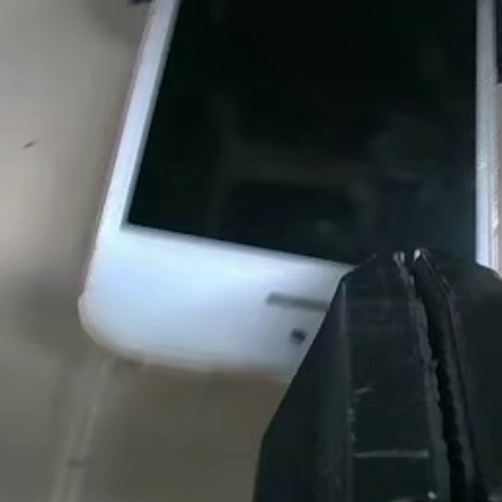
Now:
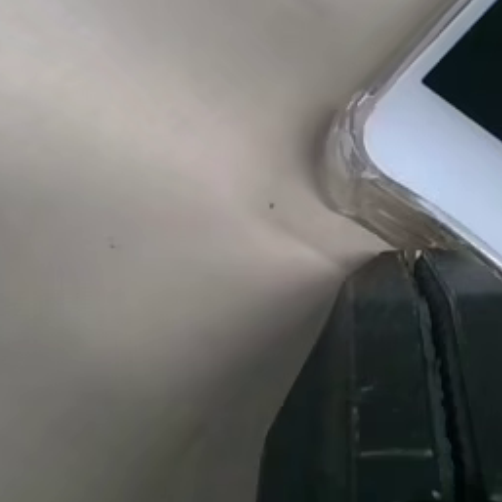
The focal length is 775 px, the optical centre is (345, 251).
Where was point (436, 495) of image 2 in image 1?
on the gripper
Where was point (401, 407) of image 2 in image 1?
on the gripper
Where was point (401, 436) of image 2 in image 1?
on the gripper
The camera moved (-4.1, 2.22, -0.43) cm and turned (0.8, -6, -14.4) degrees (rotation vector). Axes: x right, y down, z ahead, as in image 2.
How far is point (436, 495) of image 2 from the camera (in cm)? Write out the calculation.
Match in image 1: it moves with the camera, so can't triangulate
Depth: about 5.9 cm
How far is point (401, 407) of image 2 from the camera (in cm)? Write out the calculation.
Match in image 1: it moves with the camera, so can't triangulate
Depth: about 6.6 cm
